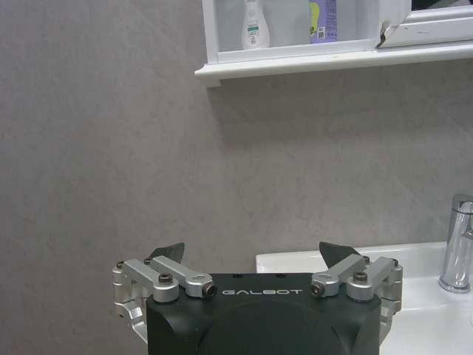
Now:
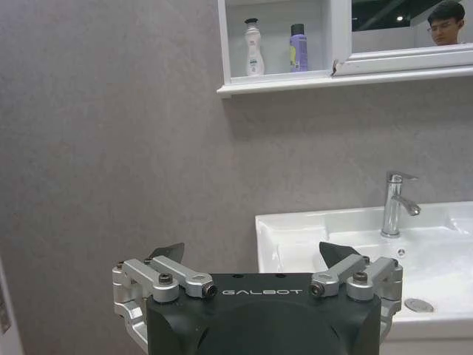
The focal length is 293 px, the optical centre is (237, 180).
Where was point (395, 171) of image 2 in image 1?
[463, 196]
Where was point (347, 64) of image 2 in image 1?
[404, 29]
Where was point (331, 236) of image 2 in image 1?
hidden
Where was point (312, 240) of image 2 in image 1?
hidden
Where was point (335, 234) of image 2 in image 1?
hidden
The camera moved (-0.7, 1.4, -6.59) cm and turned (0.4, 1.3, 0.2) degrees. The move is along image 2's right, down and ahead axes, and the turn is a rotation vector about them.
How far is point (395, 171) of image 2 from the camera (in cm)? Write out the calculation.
Same point in image 1: (463, 196)
Lens distortion: small
Without the rotation = (463, 196) rotated by (-0.4, -1.3, -0.2) degrees = (453, 197)
Disparity in x = 453 - 395 = 58 px
Pixels from centre = 453 - 237 = 216 px
Depth = (focal length × move right - pixels from centre × move ahead) / disparity = (293 × (-0.7) - 216 × (-6.59)) / 58 = (-205.1 - (-1423.44)) / 58 = 1218.34 / 58 = 21.0 cm
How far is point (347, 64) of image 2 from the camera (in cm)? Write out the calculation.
Same point in image 1: (404, 29)
Lens distortion: small
Without the rotation = (404, 29) rotated by (-0.4, -1.3, -0.2) degrees = (394, 33)
Disparity in x = 394 - 347 = 47 px
Pixels from centre = 394 - 237 = 157 px
Depth = (focal length × move right - pixels from centre × move ahead) / disparity = (293 × (-0.7) - 157 × (-6.59)) / 47 = (-205.1 - (-1034.63)) / 47 = 829.53 / 47 = 17.6 cm
